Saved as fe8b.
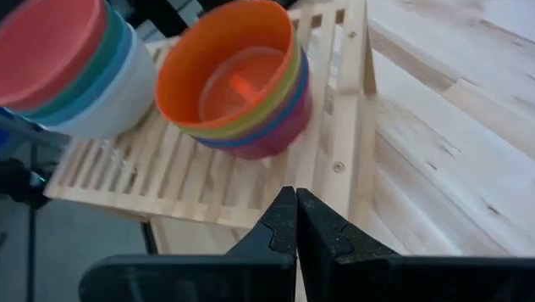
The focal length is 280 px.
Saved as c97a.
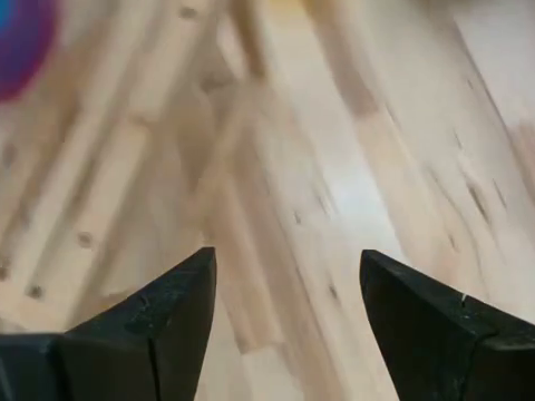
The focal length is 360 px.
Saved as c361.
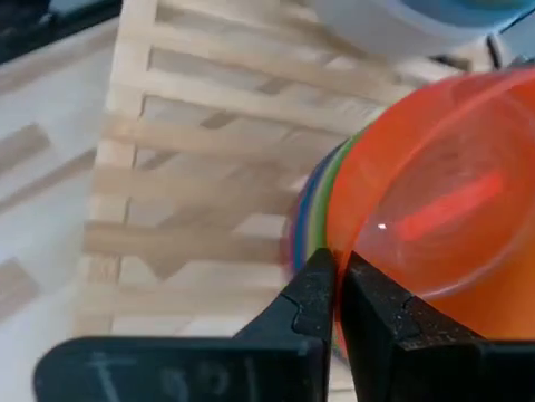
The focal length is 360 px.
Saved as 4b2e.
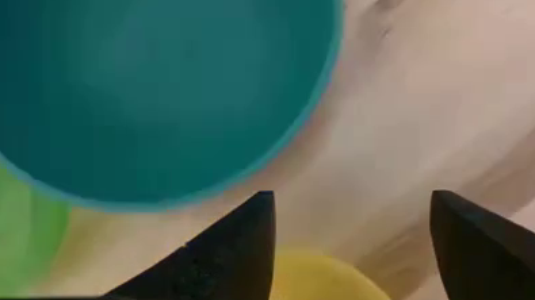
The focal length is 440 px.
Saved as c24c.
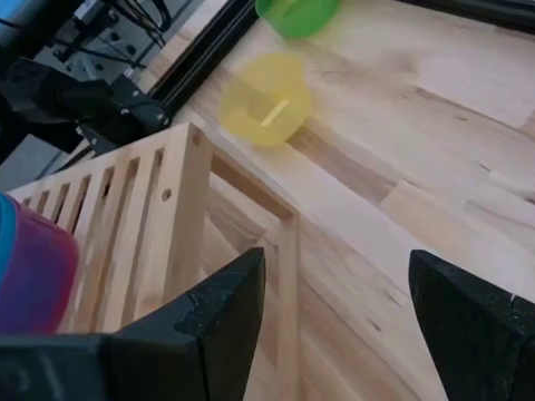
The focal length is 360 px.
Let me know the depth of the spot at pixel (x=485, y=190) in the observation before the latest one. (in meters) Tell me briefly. Close to 0.221 m.
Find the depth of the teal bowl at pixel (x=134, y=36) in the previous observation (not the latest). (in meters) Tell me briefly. Approximately 0.230 m.
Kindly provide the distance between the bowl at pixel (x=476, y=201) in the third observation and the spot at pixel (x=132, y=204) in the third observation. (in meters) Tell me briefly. Looks like 0.157 m.
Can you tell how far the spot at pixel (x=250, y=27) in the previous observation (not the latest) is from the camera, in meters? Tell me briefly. Somewhere near 0.225 m.
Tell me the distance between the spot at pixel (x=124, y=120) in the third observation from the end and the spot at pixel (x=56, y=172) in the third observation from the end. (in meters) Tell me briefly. Straight line: 0.189 m.
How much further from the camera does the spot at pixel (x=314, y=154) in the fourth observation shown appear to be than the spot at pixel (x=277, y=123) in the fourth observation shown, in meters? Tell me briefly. It's 0.041 m deeper.
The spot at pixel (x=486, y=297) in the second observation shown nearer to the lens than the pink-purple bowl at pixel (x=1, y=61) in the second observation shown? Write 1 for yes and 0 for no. 0
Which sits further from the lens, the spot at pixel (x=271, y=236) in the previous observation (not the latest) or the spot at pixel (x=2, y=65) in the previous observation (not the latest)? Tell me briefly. It would be the spot at pixel (x=2, y=65) in the previous observation (not the latest).
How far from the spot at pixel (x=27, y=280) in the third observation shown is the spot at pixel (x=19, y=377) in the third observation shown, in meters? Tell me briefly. My estimate is 0.075 m.
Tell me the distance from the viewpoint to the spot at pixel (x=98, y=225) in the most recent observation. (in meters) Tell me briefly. 0.276 m from the camera.
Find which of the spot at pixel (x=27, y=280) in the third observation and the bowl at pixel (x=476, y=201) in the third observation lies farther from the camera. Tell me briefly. The spot at pixel (x=27, y=280) in the third observation, by depth.
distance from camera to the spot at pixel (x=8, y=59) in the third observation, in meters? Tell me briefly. About 0.341 m.
